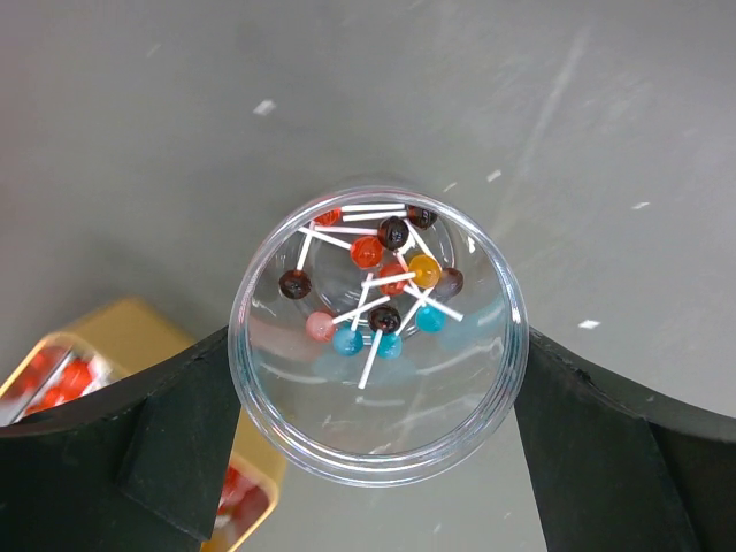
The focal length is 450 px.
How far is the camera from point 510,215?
0.210m

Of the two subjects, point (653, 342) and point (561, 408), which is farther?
point (653, 342)

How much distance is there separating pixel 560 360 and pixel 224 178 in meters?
0.162

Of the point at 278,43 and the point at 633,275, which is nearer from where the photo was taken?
the point at 278,43

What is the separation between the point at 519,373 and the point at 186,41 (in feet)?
0.610

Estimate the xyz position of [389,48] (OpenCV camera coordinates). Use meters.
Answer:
(0.007, -0.097, 0.191)

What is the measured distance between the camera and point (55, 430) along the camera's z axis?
6.3 cm

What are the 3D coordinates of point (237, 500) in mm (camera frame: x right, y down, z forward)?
(-64, 105, 208)

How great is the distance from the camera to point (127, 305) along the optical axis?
0.207 metres

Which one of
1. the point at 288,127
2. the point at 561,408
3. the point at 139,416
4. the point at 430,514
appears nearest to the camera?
the point at 139,416

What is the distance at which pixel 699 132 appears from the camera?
202 mm

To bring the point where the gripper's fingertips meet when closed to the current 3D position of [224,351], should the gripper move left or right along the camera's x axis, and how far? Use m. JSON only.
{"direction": "left", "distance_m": 0.043}

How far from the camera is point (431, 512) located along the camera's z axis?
0.826 ft

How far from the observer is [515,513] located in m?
0.253

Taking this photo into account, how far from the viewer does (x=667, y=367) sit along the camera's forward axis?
0.759 ft

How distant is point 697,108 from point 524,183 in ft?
0.270

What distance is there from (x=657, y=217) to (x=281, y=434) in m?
0.194

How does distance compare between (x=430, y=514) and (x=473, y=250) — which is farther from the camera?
(x=430, y=514)

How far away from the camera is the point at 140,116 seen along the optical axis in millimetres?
196

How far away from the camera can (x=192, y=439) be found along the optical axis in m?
0.103

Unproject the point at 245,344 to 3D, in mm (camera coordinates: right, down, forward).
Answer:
(-39, 21, 138)

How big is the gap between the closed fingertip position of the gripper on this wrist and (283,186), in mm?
92

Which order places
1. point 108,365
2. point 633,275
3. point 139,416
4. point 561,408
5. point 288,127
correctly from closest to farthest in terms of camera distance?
point 139,416, point 561,408, point 108,365, point 288,127, point 633,275

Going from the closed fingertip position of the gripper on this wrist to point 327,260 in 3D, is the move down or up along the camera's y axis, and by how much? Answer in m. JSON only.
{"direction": "up", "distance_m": 0.026}

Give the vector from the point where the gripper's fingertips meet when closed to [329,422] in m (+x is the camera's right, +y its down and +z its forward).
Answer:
(-0.024, 0.056, 0.082)

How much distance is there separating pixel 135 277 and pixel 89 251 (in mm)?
24

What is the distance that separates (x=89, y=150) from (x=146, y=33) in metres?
0.057
